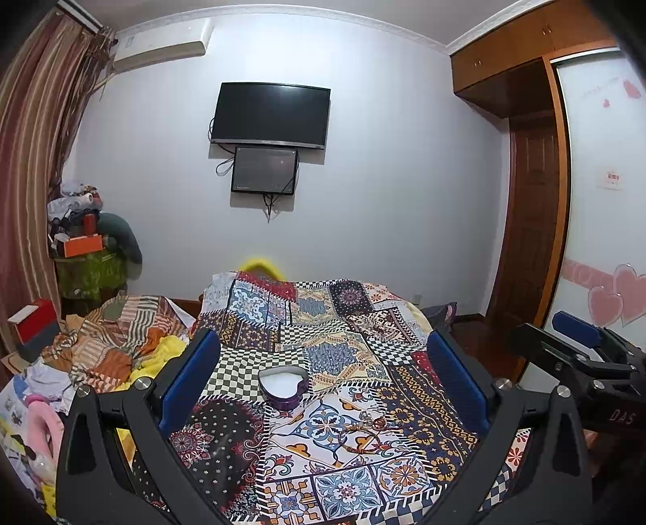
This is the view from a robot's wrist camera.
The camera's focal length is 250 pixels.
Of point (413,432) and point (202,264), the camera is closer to point (413,432).
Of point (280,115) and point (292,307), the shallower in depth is point (292,307).
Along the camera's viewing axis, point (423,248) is 6 feet out.
